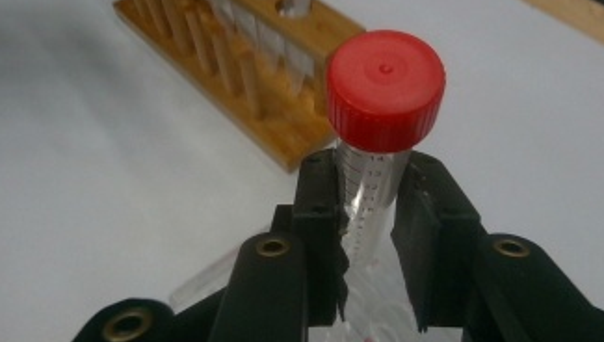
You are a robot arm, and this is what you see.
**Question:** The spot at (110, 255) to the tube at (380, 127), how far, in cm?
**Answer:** It's about 24.0 cm.

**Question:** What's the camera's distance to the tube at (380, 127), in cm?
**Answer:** About 5.4 cm from the camera.

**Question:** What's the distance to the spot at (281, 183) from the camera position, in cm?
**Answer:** About 27.7 cm from the camera.

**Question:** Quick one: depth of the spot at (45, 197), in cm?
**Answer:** It's about 27.4 cm away.

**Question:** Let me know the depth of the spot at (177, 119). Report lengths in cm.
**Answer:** It's about 31.0 cm away.

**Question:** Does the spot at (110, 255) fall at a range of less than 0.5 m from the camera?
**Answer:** Yes

